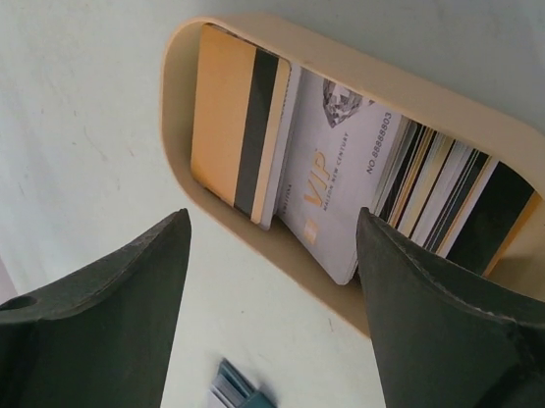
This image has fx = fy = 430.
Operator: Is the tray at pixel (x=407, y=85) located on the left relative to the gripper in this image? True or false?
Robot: False.
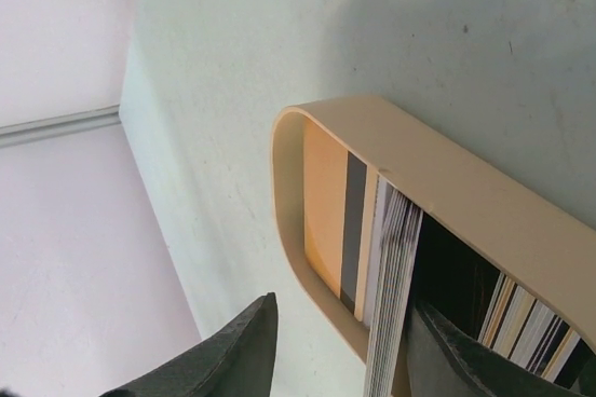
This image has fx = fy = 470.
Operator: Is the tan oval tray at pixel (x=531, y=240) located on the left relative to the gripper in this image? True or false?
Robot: False.
